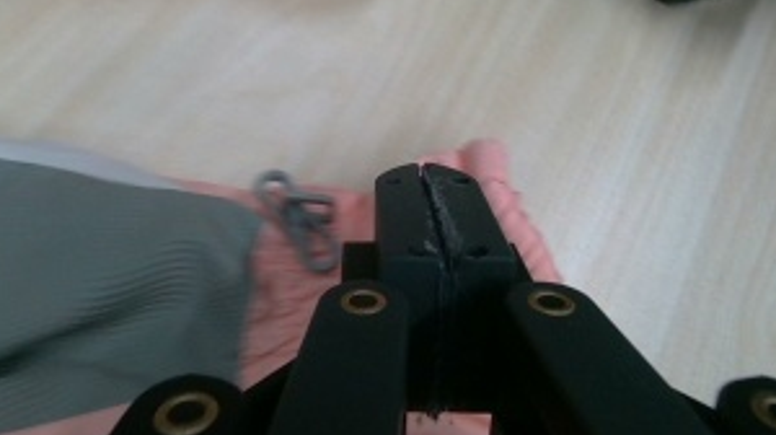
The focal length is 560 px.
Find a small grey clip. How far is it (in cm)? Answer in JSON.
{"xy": [301, 208], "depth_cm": 15.3}
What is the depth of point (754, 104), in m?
0.204
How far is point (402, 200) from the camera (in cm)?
10.0
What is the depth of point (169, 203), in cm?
14.2
